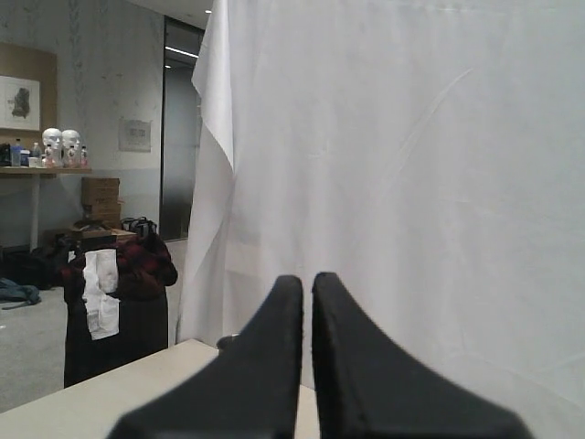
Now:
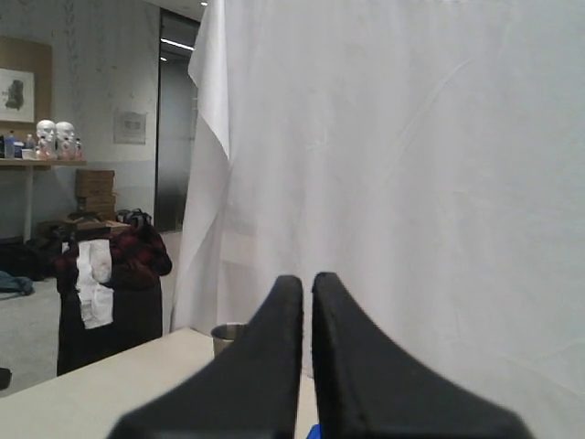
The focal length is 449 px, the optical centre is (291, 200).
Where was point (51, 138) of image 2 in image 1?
[57, 146]
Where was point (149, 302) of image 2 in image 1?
[155, 311]
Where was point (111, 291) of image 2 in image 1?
[117, 301]
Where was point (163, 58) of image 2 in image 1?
[167, 66]
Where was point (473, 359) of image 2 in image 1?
[480, 369]
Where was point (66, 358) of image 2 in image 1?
[72, 369]
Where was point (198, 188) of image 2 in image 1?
[203, 198]
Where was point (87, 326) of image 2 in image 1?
[94, 337]
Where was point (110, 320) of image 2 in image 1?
[116, 331]
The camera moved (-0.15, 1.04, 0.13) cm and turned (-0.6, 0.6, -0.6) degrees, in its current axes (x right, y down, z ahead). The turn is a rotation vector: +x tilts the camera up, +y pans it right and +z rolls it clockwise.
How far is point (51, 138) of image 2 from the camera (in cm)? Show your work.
Same point in image 1: (57, 146)
Lens distortion: small
Corrected for the turn = (57, 146) rotated by (0.6, -0.6, 0.6) degrees = (51, 138)
Disparity in x = 51 − 51 = 0 px, too small to triangulate
Depth by eye ≈ 414.1 cm
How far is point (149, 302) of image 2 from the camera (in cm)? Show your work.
Same point in image 1: (155, 311)
Lens distortion: small
Corrected for the turn = (155, 311) rotated by (0.6, -0.6, 0.6) degrees = (149, 305)
Disparity in y = 305 − 302 = 3 px, too small to triangulate
Depth by eye ≈ 119.2 cm
